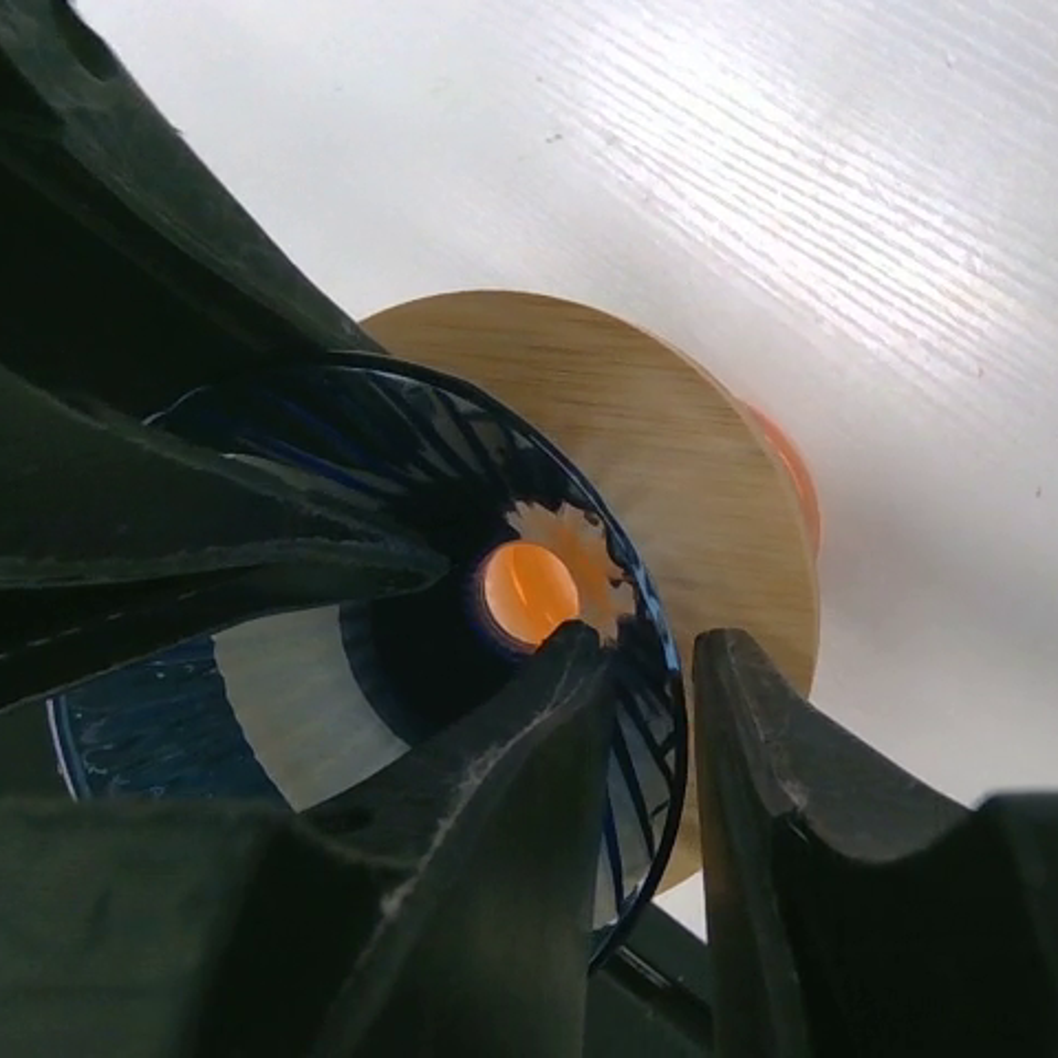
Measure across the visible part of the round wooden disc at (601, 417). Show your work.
Actual span: about 8.6 cm
Edge pixels: (483, 291), (816, 646)
Span in pixels = sqrt((816 - 483)^2 + (646 - 291)^2) = 487 px
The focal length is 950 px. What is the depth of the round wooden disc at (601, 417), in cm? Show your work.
Depth = focal length * actual span / span in pixels = 950 * 8.6 / 487 = 16.8 cm
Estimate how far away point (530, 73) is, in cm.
30.5
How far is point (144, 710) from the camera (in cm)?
16.4
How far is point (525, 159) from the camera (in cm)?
30.9
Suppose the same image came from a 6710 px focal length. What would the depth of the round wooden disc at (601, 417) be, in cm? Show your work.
Depth = focal length * actual span / span in pixels = 6710 * 8.6 / 487 = 118.5 cm
